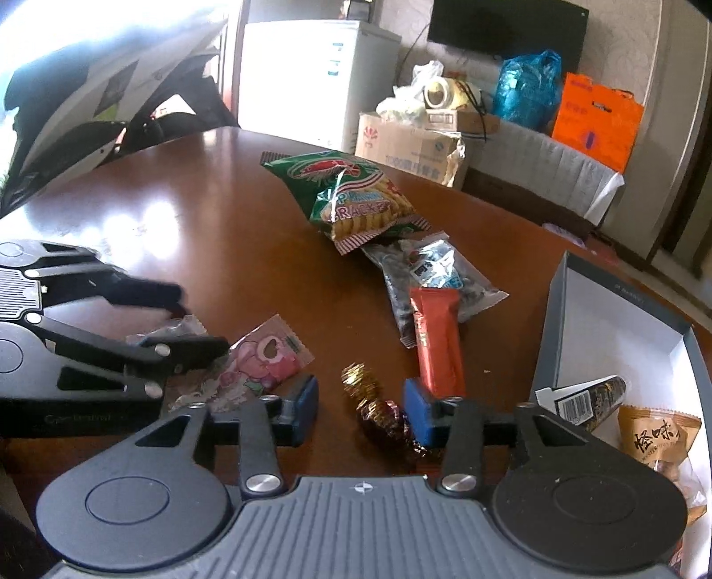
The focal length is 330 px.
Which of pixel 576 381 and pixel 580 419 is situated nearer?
pixel 580 419

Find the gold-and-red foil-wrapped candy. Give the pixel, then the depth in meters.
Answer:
(378, 410), 0.160 meters

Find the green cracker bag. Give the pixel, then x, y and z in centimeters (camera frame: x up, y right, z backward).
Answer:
(352, 196), at (9.1, -1.0, -25.8)

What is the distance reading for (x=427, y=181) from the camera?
45.2cm

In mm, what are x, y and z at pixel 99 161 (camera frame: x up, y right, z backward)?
(407, -729, -620)

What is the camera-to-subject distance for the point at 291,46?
1370 millimetres

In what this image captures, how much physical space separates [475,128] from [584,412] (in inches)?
55.13

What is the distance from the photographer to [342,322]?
225 mm

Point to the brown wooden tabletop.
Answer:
[223, 232]

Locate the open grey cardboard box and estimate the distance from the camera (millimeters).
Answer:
[623, 290], 246 millimeters

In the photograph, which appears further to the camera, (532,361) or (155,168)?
(155,168)

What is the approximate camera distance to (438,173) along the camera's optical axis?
4.315ft

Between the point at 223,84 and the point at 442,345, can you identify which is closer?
the point at 442,345

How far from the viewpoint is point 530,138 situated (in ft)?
4.300

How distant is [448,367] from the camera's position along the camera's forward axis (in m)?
0.181

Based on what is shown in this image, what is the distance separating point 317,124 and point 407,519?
1.911m

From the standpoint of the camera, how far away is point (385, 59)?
152.8 centimetres

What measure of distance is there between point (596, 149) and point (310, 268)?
164.5cm

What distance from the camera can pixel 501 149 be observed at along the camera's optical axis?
1426mm

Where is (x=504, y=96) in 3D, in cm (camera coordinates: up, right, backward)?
(108.3, 71.5, -132.3)

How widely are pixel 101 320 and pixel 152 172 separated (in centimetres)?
32.6
